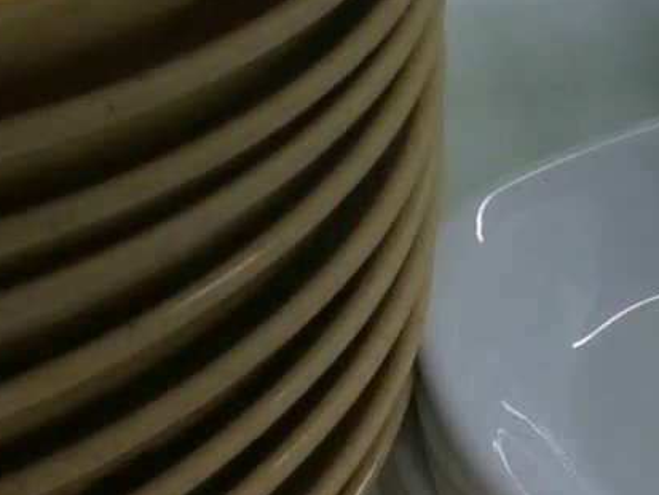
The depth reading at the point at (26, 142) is 14.4 centimetres.
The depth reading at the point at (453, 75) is 44.7 centimetres.
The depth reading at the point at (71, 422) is 17.7 centimetres.
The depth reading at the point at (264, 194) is 17.4 centimetres.
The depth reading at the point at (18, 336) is 16.4 centimetres.
